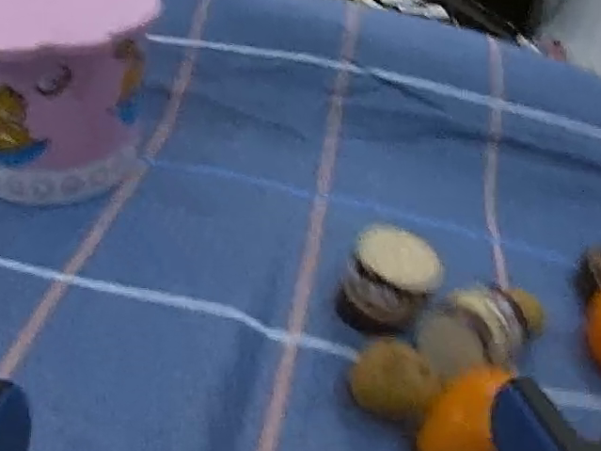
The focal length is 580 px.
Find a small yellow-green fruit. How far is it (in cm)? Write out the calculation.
Pixel: (393, 379)
Opposite edges: (374, 413), (416, 350)
Size in pixels = sqrt((416 - 374)^2 + (413 - 350)^2) = 76 px
Actual size: about 2.5 cm
Depth = focal length * actual size / size in pixels = 580 * 2.5 / 76 = 19.1 cm
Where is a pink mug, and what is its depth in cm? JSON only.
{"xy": [48, 53], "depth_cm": 20.0}
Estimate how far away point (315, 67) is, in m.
0.318
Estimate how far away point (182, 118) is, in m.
0.314
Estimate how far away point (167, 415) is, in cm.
17.2
